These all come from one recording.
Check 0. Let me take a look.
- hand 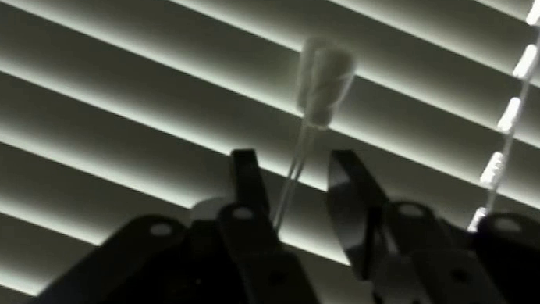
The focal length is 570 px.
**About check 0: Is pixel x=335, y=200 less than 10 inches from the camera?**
yep

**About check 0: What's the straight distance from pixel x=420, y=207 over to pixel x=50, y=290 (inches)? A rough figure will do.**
The distance is about 3 inches.

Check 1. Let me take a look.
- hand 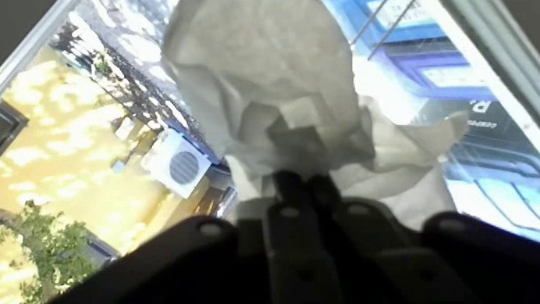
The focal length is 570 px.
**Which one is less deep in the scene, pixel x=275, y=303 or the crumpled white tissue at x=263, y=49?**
Going with pixel x=275, y=303.

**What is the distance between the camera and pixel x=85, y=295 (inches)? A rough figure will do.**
Roughly 4 inches from the viewpoint.

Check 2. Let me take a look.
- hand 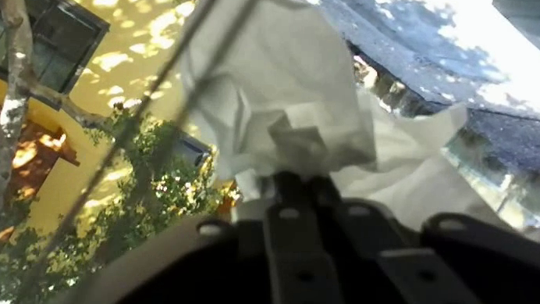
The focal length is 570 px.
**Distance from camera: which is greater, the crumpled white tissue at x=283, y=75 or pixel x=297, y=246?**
I'd go with the crumpled white tissue at x=283, y=75.

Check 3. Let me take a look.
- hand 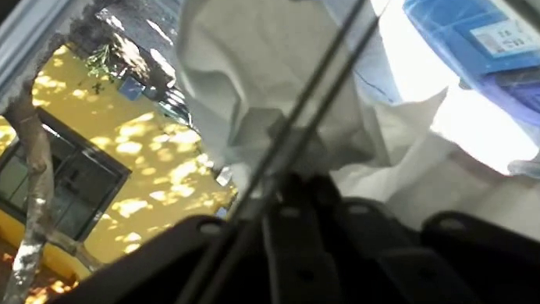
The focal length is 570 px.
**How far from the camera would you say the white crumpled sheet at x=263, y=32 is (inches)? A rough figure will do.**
Roughly 6 inches.

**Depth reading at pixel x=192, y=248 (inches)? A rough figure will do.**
It's about 4 inches away.

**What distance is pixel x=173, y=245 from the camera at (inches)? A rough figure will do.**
About 4 inches.

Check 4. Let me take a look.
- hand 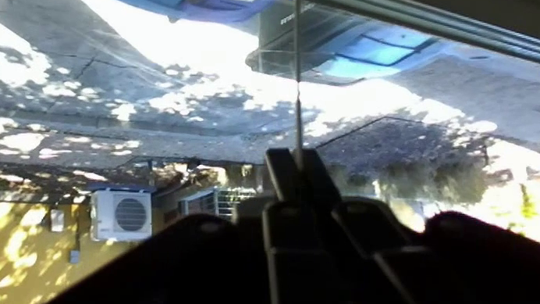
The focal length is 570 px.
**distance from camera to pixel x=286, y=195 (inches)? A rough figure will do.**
Pixel x=286, y=195 sits about 6 inches away.

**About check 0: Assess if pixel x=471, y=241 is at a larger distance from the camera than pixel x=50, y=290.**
yep

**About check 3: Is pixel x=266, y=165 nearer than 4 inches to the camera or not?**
nope

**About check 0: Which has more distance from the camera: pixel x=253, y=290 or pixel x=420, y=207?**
I think pixel x=420, y=207.

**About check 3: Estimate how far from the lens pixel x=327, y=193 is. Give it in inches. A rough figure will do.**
Approximately 6 inches.

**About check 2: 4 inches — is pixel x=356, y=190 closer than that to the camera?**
nope

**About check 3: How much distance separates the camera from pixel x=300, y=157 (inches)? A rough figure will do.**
Somewhere near 6 inches.

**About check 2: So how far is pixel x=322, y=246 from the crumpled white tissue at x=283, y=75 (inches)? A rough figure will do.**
It's about 2 inches.

